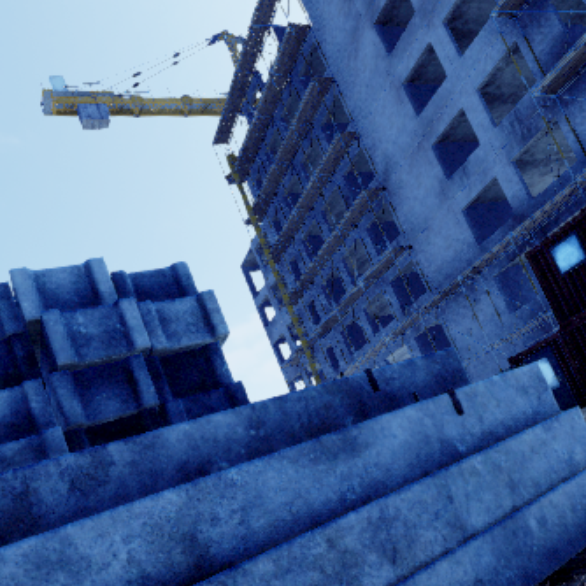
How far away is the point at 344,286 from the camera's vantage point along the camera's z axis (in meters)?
41.5

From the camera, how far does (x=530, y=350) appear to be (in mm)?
17231

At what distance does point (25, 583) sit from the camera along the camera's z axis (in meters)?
1.88

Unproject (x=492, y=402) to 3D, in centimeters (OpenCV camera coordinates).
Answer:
(120, 66, 319)

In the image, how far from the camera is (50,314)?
3.90 m

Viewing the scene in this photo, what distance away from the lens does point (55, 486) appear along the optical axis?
262 centimetres

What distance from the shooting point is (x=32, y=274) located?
416 cm

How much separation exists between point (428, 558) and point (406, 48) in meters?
33.2

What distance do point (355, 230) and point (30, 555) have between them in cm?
3783

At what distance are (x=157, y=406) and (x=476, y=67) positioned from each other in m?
28.2

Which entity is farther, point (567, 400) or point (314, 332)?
point (314, 332)

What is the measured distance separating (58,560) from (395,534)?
1.39 meters

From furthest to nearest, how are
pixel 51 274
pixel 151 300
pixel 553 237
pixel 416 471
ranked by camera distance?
pixel 553 237
pixel 151 300
pixel 51 274
pixel 416 471

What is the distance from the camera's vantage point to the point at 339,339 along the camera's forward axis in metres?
43.4

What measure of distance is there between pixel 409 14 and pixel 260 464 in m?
37.3

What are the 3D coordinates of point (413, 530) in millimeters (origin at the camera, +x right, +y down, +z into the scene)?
(575, 1140, 2497)

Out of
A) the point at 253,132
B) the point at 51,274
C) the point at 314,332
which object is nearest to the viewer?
the point at 51,274

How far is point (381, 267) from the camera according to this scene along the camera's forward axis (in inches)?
1397

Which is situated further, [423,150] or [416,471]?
[423,150]

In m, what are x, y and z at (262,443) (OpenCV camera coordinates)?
(-0.16, 0.86, 3.12)

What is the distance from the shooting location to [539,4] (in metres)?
24.4

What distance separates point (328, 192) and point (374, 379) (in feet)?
126

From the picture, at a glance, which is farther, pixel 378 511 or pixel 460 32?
pixel 460 32
